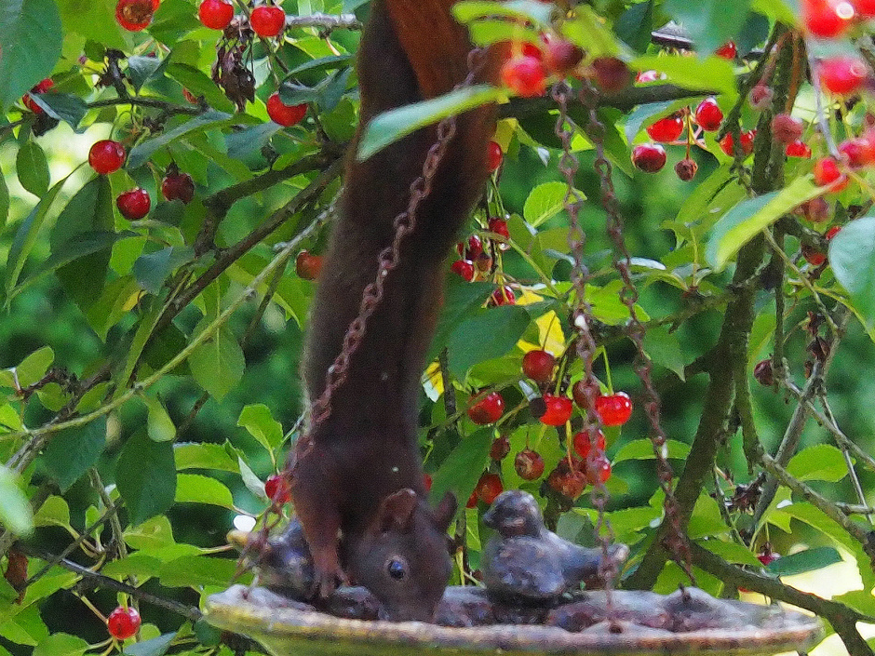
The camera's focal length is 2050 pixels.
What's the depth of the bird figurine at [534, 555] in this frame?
around 99.9 centimetres

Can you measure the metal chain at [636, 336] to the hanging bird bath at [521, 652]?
around 21.3 centimetres

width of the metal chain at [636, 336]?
around 0.7 centimetres

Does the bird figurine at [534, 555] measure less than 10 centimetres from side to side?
yes

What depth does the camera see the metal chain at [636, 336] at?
around 97.8 centimetres

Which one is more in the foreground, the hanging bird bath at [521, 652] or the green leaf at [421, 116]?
the green leaf

